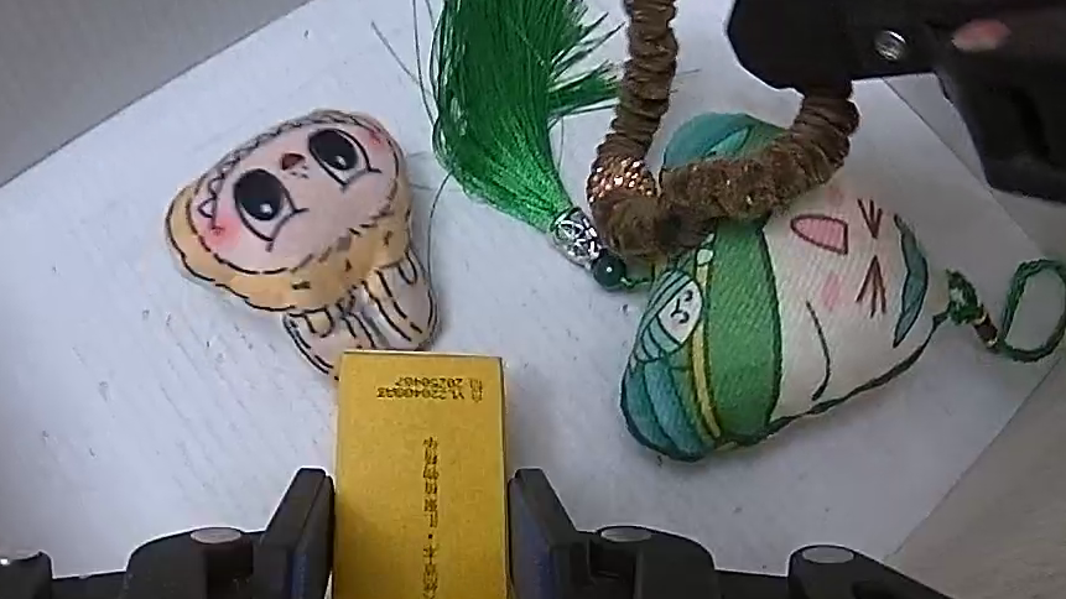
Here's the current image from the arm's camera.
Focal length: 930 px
**Question:** If we keep only the pixel columns to the left of the green tuft located at (514,29)'s center, is the round face toy located at (294,219)'s center kept?
**Answer:** Yes.

**Question:** To push the round face toy located at (294,219) away from the green tuft located at (514,29), should I put my hand on the left or right side of the round face toy located at (294,219), as seen from the camera?
**Answer:** Right.

**Question:** If objects in the photo were listed from top to bottom, which of the round face toy located at (294,219) or the yellow block located at (417,482) would come earlier?
**Answer:** The round face toy.

